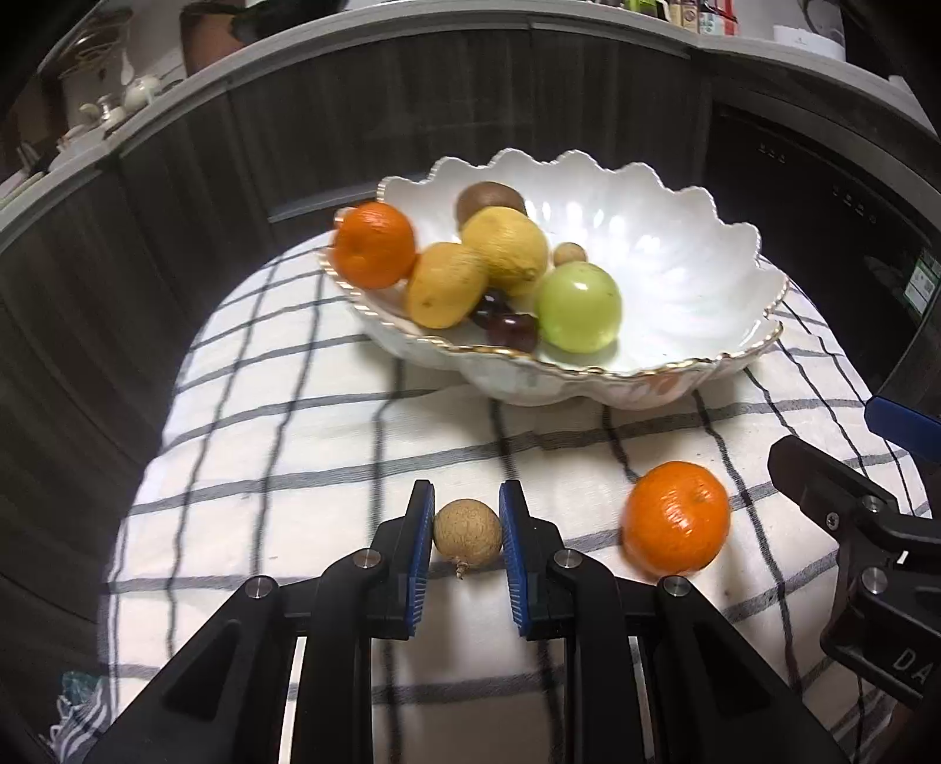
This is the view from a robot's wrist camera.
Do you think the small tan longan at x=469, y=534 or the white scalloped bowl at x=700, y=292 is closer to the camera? the small tan longan
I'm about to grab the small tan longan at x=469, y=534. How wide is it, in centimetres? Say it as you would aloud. two centimetres
